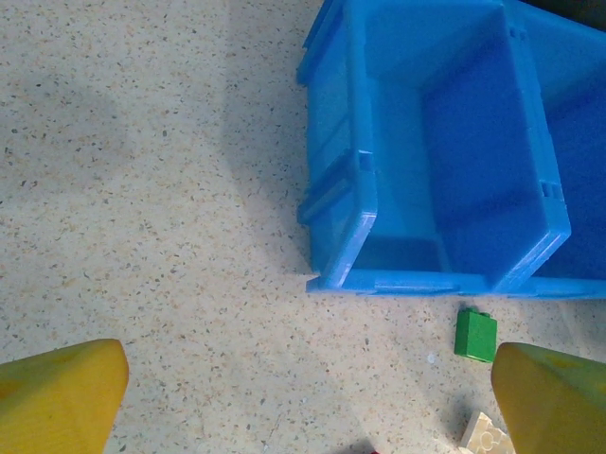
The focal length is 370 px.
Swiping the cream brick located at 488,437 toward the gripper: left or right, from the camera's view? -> left
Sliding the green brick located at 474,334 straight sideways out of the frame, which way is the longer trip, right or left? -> left
